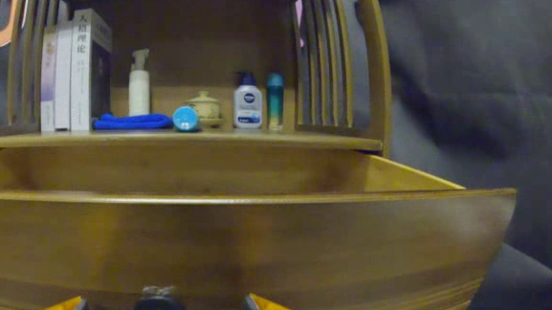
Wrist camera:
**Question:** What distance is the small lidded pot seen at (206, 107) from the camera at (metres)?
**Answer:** The depth is 0.582 m.

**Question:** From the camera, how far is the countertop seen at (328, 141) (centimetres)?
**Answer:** About 37.2 cm from the camera.

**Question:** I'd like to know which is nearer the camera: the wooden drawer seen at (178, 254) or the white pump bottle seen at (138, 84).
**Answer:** It looks like the wooden drawer is nearer.

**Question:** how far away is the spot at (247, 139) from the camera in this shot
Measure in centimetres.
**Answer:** 33.6 cm from the camera.

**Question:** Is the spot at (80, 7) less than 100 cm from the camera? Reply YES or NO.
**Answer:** YES.

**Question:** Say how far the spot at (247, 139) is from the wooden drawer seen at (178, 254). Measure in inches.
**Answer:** That's roughly 8.7 in.

